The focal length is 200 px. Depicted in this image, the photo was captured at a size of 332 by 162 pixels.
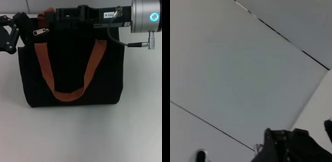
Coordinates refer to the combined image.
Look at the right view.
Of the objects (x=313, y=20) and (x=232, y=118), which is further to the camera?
(x=232, y=118)

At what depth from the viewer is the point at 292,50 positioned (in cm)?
73.7

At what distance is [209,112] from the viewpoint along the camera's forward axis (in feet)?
2.21

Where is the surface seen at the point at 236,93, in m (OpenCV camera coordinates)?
(-0.049, 0.044, 0.694)

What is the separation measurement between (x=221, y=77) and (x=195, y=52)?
4.51 inches

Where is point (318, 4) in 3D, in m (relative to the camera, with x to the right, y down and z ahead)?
(0.165, -0.187, 0.510)

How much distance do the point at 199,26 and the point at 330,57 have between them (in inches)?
17.29

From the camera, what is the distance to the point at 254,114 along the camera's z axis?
2.341 ft

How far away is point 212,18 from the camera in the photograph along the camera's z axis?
0.66 m

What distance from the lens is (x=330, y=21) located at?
53.2cm

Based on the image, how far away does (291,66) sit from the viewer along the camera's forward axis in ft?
2.42

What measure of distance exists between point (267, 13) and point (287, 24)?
0.07m

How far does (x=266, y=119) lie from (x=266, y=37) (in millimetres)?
290

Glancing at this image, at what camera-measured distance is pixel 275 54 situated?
72.3 cm

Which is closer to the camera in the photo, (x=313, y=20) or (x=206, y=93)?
(x=313, y=20)

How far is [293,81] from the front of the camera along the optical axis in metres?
0.74

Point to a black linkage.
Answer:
(287, 145)
